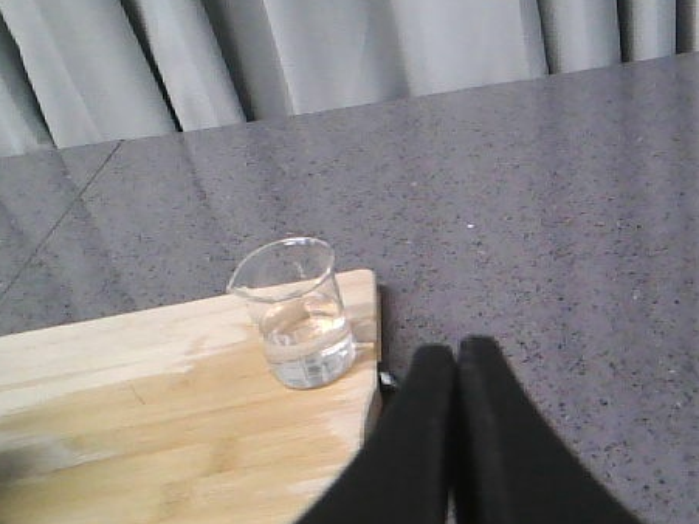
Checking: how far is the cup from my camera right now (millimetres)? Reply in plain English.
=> I'd say 374 millimetres.
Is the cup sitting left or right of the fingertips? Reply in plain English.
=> Left!
